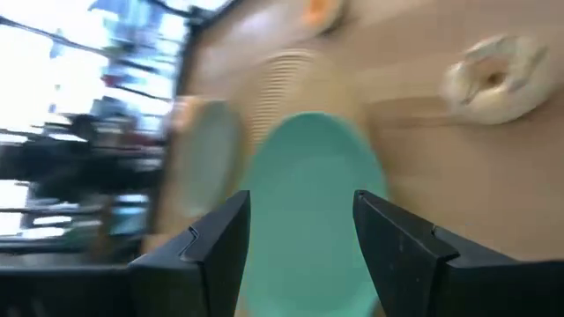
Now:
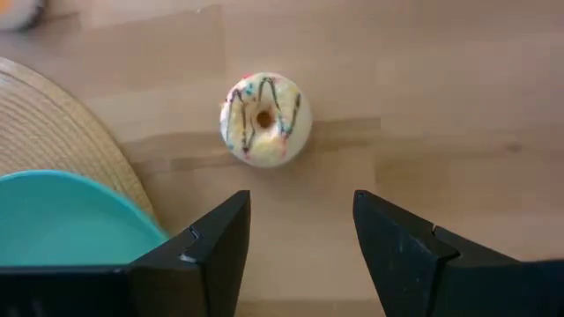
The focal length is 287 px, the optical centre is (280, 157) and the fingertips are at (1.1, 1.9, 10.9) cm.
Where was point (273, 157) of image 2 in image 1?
[497, 109]
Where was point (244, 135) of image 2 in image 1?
[469, 89]
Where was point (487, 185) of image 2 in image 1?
out of view
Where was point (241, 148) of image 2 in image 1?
[463, 99]
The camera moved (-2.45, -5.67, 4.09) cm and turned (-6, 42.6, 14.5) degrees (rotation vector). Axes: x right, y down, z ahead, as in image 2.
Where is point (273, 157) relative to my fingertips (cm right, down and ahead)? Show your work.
Same point in image 1: (497, 109)
Lens distortion: small
Corrected for the turn = (497, 109) rotated by (6, -42.6, -14.5) degrees = (237, 69)
Shift in y = 69 - 157 = -88 px
Pixels from centre = 69 - 157 = -88 px
Depth = (focal length × move down - pixels from centre × move ahead) / shift = (287 × (-5.67) - (-88) × 4.09) / (-88) = (-1627.29 - (-359.92)) / (-88) = -1267.37 / (-88) = 14.4 cm
Right of the camera = (x - centre x) × depth / focal length = (273 - 280) × 14.4 / 287 = -0.4 cm
Down from the camera = (y - centre y) × depth / focal length = (157 - 157) × 14.4 / 287 = 0.0 cm
Offset = (right, down, depth) - fingertips = (-0.4, 0.0, 14.4) - (1.1, 1.9, 10.9) = (-1.5, -1.9, 3.5) cm
Would the fingertips close on that exact spot? no
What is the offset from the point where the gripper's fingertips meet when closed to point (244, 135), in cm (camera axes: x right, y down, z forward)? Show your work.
Same point in image 1: (469, 89)
Lens distortion: small
Corrected for the turn = (469, 89) rotated by (6, -42.6, -14.5) degrees = (213, 53)
Shift in y = 53 - 135 = -82 px
Pixels from centre = 53 - 157 = -104 px
Depth = (focal length × move down - pixels from centre × move ahead) / shift = (287 × (-5.67) - (-104) × 4.09) / (-82) = (-1627.29 - (-425.36)) / (-82) = -1201.93 / (-82) = 14.7 cm
Right of the camera = (x - centre x) × depth / focal length = (244 - 280) × 14.7 / 287 = -1.8 cm
Down from the camera = (y - centre y) × depth / focal length = (135 - 157) × 14.7 / 287 = -1.1 cm
Offset = (right, down, depth) - fingertips = (-1.8, -1.1, 14.7) - (1.1, 1.9, 10.9) = (-2.9, -3.0, 3.8) cm
Would the fingertips close on that exact spot? no
